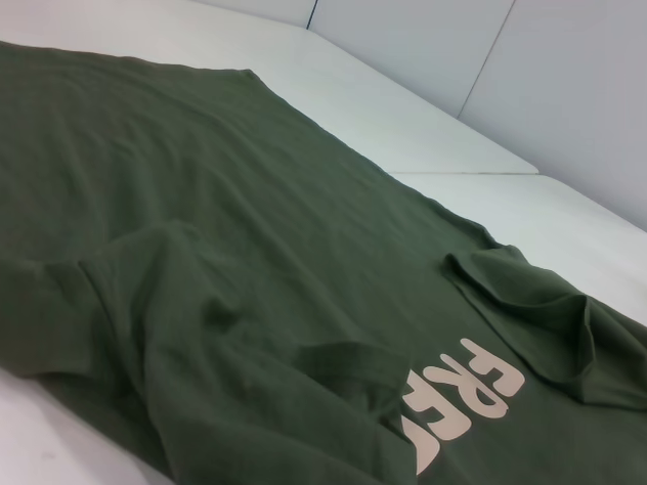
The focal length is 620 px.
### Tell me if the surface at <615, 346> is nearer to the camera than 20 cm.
Nope.

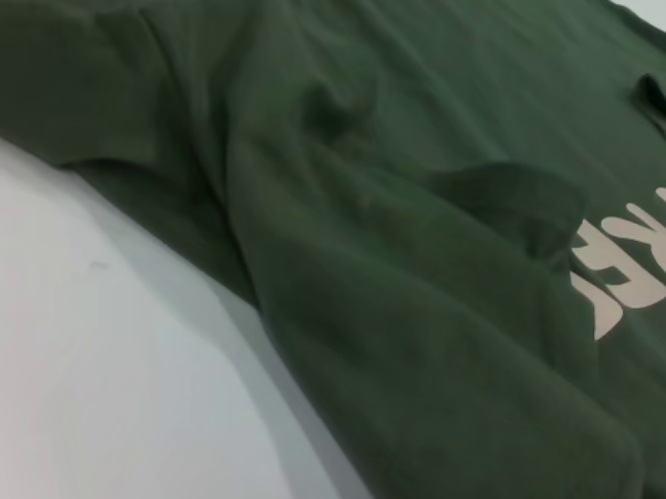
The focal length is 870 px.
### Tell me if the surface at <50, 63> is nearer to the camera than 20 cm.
Nope.

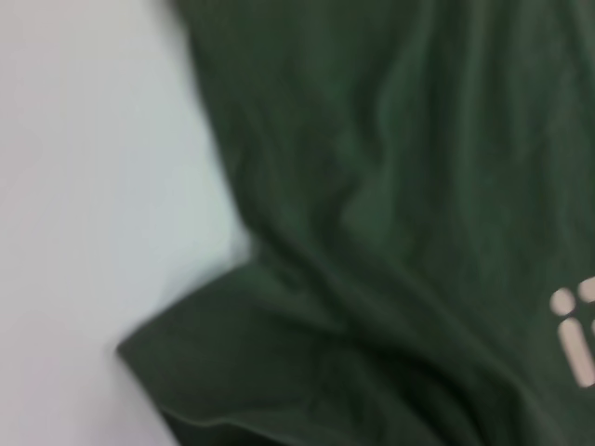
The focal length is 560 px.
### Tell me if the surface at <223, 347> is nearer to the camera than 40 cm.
Yep.

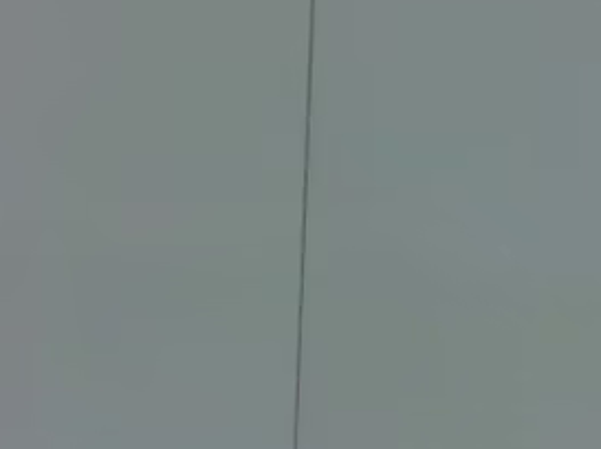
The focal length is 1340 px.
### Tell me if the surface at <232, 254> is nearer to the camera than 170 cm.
Yep.

